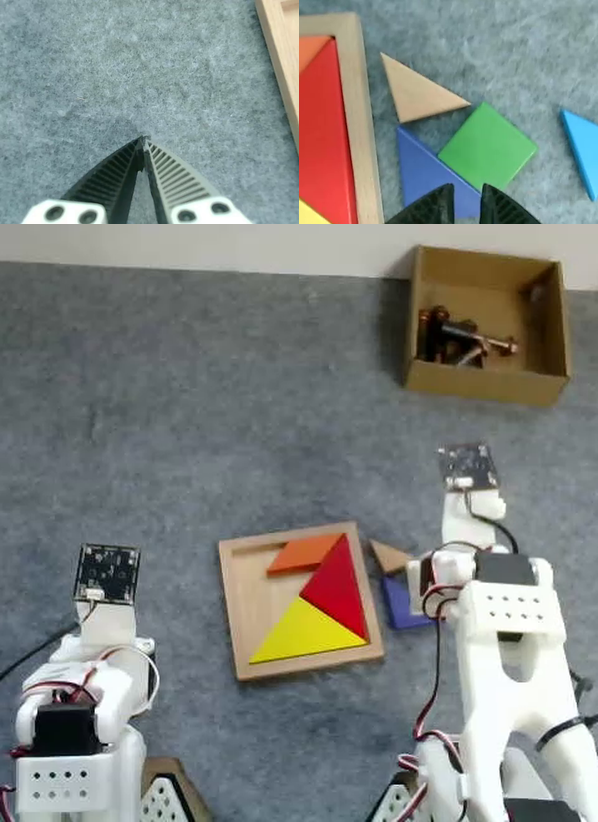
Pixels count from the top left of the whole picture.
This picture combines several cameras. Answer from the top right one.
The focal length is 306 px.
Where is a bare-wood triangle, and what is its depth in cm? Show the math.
Pixel: (417, 96)
Edges: (400, 122), (425, 78)
Apparent size = sqrt((425 - 400)^2 + (122 - 78)^2) = 51 px
Real size ≈ 2.4 cm
Depth = focal length * real size / apparent size = 306 * 2.4 / 51 = 14.4 cm
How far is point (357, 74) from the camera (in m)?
0.14
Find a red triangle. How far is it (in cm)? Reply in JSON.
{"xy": [306, 130], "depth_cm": 14.3}
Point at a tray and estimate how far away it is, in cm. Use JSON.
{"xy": [363, 109], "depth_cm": 14.4}
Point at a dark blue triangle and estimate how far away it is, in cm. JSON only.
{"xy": [421, 173], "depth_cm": 14.7}
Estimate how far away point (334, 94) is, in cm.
14.2
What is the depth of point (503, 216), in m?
0.11
